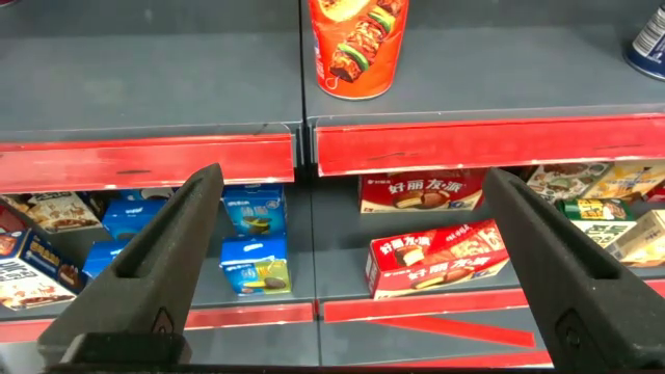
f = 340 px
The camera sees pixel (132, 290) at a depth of 0.073 m.
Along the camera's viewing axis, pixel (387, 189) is 0.629 m out.
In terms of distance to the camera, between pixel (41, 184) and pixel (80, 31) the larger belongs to pixel (80, 31).
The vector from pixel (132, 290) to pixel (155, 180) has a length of 0.241 m.
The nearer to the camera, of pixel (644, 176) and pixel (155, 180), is pixel (155, 180).
